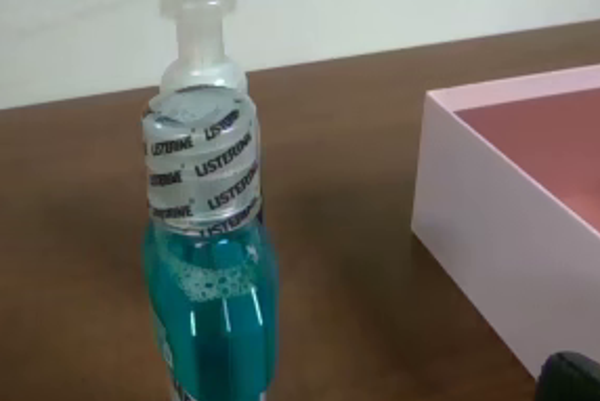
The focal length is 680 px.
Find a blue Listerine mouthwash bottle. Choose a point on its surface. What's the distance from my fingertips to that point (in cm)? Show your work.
Where the fingertips would meet: pixel (211, 394), depth ≈ 9.5 cm
Blue Listerine mouthwash bottle: pixel (208, 259), depth ≈ 18.7 cm
Forward = object depth − fingertip depth = 18.7 − 9.5 = 9.2 cm
Right of the fingertips ≈ -0.2 cm
Down from the fingertips ≈ -0.5 cm
Distance = √(forward² + right² + down²) = √(9.2² + (-0.2)² + (-0.5)²) = 9.2 cm
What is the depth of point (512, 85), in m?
0.384
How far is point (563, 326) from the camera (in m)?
0.287
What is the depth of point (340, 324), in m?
0.352
